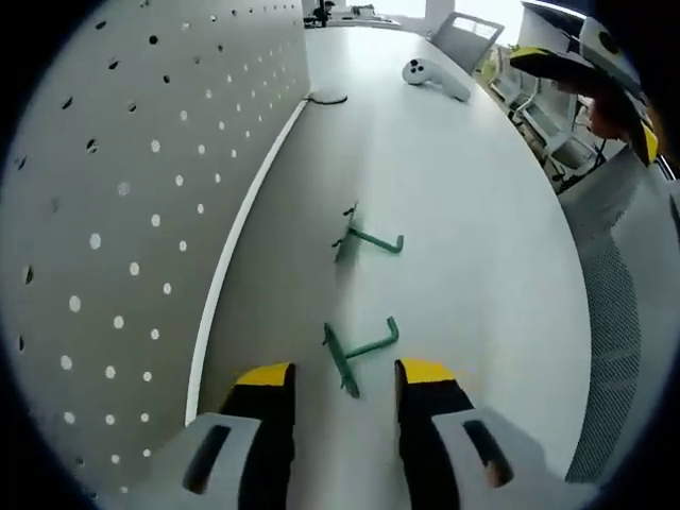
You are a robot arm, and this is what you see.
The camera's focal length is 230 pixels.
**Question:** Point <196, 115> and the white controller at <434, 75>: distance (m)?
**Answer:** About 0.383 m apart.

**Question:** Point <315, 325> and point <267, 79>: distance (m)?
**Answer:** About 0.210 m apart.

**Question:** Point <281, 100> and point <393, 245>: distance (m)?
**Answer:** About 0.190 m apart.

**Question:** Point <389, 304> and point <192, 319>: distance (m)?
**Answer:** About 0.127 m apart.

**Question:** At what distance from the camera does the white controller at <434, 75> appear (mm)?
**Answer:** The depth is 268 mm.

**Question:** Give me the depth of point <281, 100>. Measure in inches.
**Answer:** About 7.4 in.

